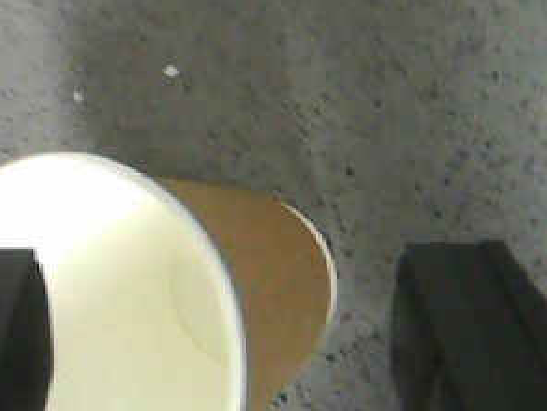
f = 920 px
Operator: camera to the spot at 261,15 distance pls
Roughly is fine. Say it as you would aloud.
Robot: Thirty-three centimetres
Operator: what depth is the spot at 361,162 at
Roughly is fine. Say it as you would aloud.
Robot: Thirty-one centimetres
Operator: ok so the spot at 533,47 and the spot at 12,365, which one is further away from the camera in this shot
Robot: The spot at 533,47
